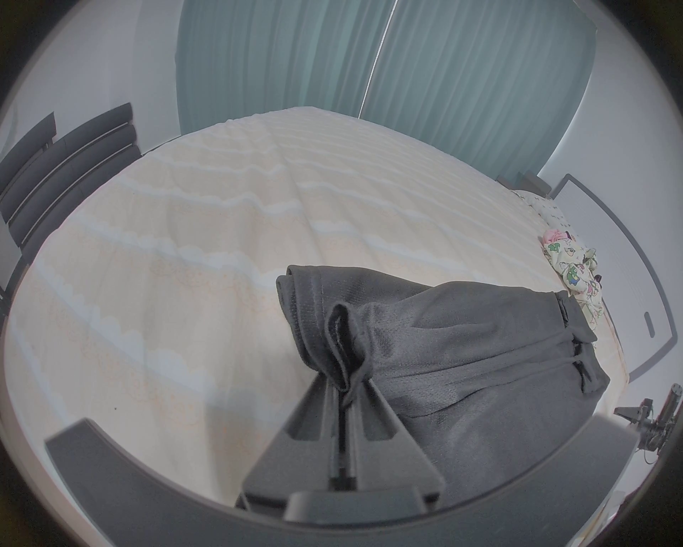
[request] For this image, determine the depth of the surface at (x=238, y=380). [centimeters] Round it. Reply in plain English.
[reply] Maybe 8 cm.
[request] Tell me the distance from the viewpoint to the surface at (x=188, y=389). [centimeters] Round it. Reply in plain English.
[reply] Around 7 cm.
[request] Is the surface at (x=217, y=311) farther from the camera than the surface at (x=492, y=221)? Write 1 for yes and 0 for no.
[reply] 0
